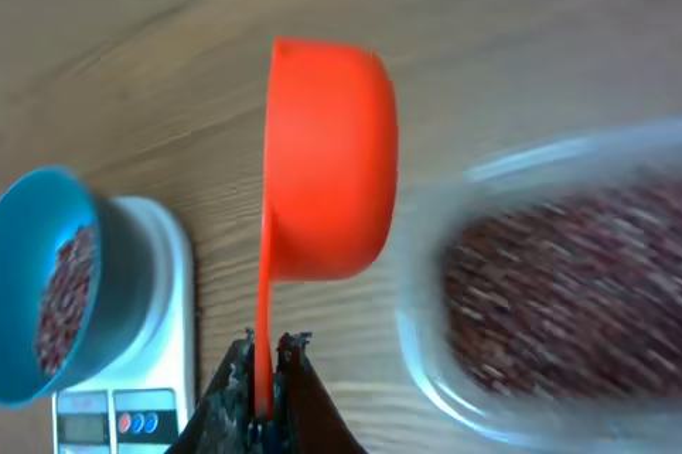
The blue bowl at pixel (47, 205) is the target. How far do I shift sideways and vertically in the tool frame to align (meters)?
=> Left: 0.195 meters, then down: 0.094 meters.
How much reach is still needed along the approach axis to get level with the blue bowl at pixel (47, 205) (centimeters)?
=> Around 27.3 centimeters.
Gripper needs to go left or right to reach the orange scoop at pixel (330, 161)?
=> Right.
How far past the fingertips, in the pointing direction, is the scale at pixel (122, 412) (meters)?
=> Around 0.181 meters.
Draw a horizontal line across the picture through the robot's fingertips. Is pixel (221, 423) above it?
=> No.
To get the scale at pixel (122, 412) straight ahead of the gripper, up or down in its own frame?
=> Down.
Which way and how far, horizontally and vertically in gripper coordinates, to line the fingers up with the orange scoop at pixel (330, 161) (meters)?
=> Right: 0.011 meters, then up: 0.039 meters.
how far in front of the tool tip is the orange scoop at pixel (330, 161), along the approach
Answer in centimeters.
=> Around 1.7 centimeters.
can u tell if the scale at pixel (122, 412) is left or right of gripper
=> Left.
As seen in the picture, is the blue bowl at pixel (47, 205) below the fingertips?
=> No.
